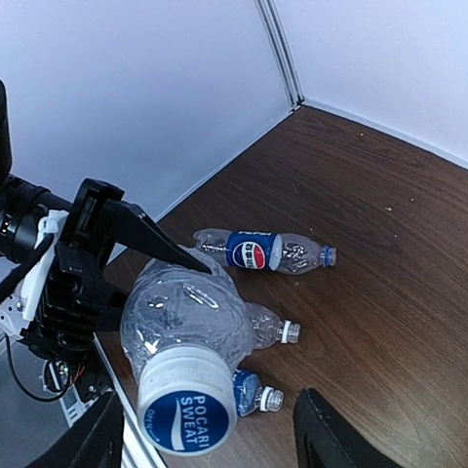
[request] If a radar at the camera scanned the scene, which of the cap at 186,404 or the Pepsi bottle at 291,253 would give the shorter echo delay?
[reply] the cap
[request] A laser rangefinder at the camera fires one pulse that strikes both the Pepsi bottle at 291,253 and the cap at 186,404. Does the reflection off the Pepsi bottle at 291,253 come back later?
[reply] yes
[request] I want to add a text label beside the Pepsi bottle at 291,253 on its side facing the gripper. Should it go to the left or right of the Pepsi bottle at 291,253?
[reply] left
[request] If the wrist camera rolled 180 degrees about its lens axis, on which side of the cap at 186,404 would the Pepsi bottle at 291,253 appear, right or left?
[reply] left
